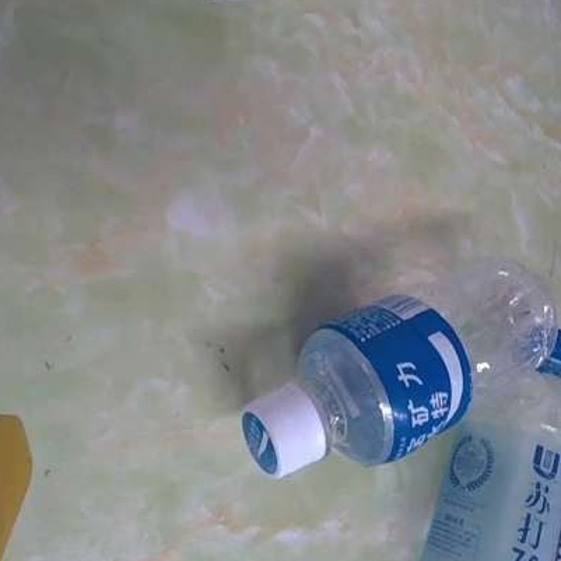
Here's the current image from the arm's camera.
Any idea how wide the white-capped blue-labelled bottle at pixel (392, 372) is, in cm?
The width across the white-capped blue-labelled bottle at pixel (392, 372) works out to 5.7 cm.
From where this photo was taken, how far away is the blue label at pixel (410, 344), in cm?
The distance from the camera to the blue label at pixel (410, 344) is 21.8 cm.
